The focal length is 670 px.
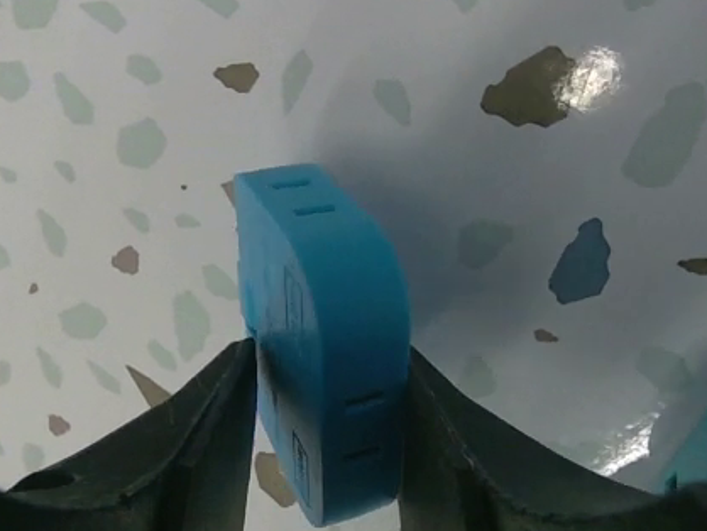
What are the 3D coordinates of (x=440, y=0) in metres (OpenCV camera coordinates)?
(0.018, -0.055, 0.141)

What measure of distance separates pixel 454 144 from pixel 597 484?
0.090m

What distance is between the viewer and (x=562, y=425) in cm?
15.8

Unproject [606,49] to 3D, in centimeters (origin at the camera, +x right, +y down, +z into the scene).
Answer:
(4.9, -4.2, 13.2)

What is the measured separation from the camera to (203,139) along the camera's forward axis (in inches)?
6.83

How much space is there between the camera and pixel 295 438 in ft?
0.436

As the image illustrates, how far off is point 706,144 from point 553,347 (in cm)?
5.3

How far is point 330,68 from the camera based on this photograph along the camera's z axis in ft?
0.505

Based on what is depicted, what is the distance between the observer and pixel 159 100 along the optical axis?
0.575ft

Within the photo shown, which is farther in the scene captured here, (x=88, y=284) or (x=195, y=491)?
(x=88, y=284)

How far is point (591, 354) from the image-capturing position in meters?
0.150

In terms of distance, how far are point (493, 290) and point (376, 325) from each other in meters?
0.053

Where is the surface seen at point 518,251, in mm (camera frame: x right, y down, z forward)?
(37, -3, 150)

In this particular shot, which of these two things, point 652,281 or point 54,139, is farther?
point 54,139

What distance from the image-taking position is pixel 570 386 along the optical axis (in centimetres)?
15.4

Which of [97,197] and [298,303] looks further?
[97,197]

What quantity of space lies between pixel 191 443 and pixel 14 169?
153 millimetres

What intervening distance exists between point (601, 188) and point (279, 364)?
7.6cm

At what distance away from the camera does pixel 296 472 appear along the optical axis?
5.37 inches

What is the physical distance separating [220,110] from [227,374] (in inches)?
3.04

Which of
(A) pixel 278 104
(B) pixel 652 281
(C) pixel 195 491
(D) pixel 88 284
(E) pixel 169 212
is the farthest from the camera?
(D) pixel 88 284

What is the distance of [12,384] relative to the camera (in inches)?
9.27

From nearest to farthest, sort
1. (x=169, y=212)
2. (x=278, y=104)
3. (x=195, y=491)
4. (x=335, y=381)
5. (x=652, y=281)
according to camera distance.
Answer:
1. (x=195, y=491)
2. (x=335, y=381)
3. (x=652, y=281)
4. (x=278, y=104)
5. (x=169, y=212)
